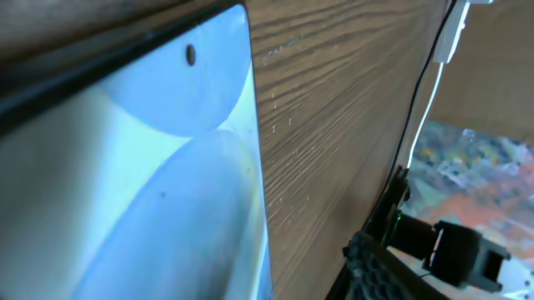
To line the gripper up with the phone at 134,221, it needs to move 2.8 cm to the left.
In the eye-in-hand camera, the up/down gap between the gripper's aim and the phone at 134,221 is 3.2 cm up.
